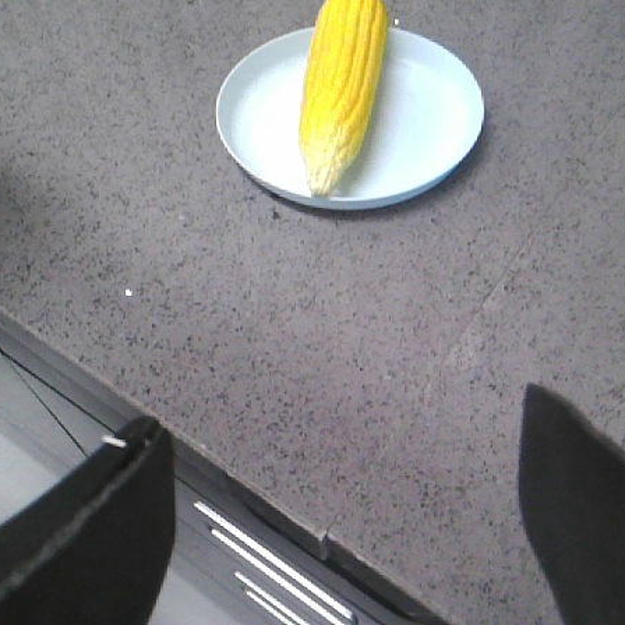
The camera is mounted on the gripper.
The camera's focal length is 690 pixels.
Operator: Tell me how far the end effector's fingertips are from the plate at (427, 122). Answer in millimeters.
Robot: 398 mm
